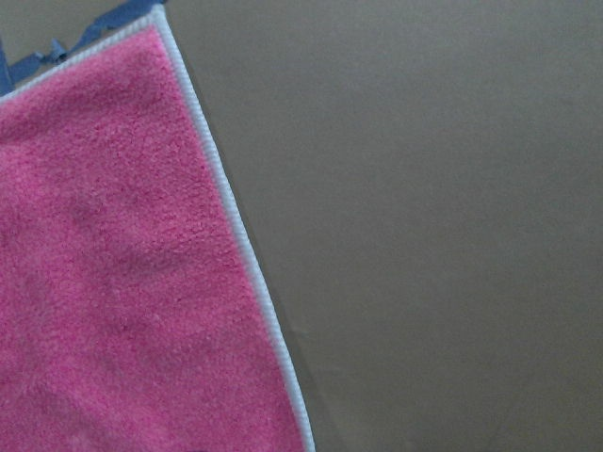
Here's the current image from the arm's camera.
Okay, how far behind pixel 312,303 does pixel 21,215 sit? Reply in plain English. Answer: About 3.2 cm.
Order pixel 50,201 and pixel 513,89 by distance to the camera: which is closest? Reply in plain English. Answer: Should be pixel 513,89.
How far is pixel 73,363 from me, looking through this camera? Reply in plain English. Answer: 21.2 cm or so.
